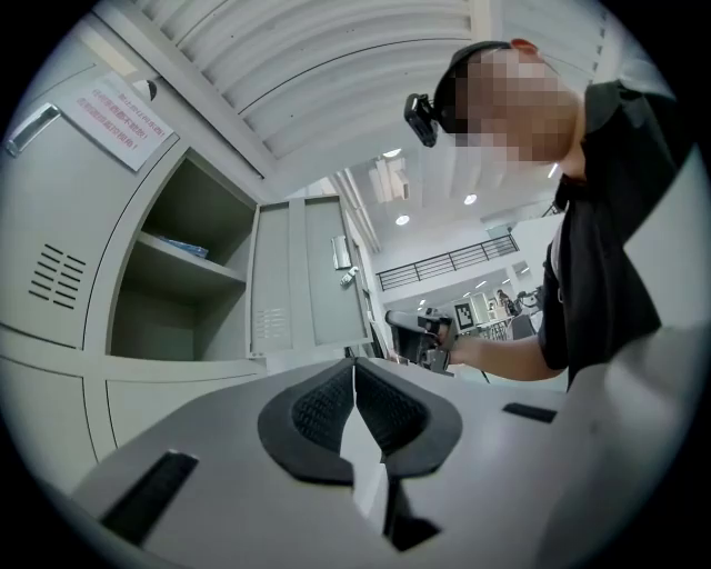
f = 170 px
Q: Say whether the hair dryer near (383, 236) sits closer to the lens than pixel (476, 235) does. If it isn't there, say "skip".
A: skip
Q: How far does the door near (321, 282) sit from pixel (441, 202)? If it isn't there, say "skip".
A: 6.4 m
Q: Depth of pixel (478, 171) from the viewer?
A: 3.9 m
Q: If I'm looking through this camera, how far away is pixel (488, 185)?
A: 4.4 m
